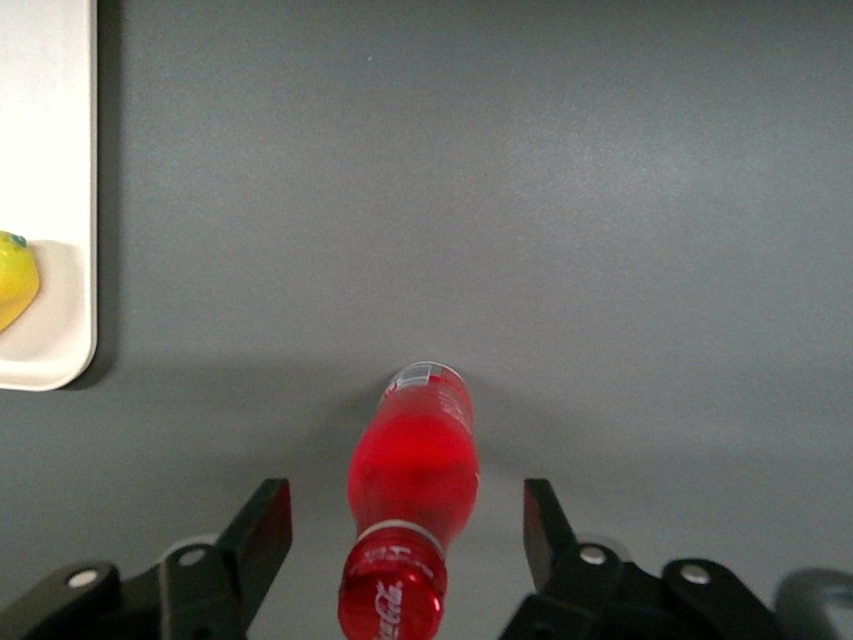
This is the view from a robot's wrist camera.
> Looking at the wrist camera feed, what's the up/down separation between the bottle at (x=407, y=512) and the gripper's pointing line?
The bottle at (x=407, y=512) is 0.003 metres down.
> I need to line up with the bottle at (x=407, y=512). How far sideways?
About 0.002 metres right, I think.
